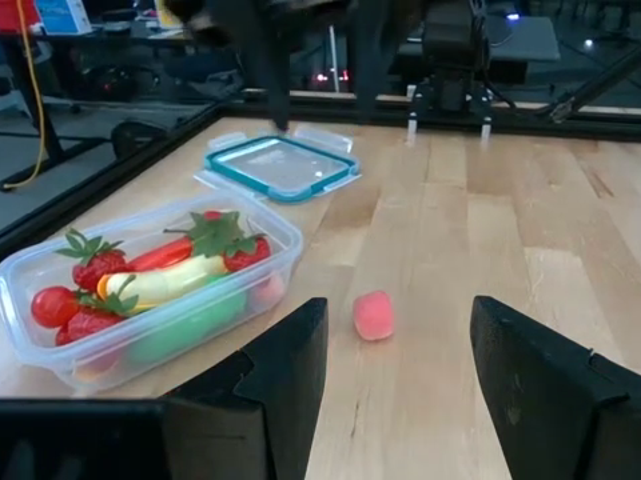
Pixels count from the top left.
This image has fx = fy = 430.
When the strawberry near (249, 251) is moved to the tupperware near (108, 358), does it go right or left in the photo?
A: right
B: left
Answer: B
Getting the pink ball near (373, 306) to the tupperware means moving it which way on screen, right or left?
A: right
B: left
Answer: B
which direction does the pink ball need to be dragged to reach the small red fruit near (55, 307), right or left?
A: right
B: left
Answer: B
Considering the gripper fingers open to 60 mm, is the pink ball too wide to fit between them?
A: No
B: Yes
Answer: A
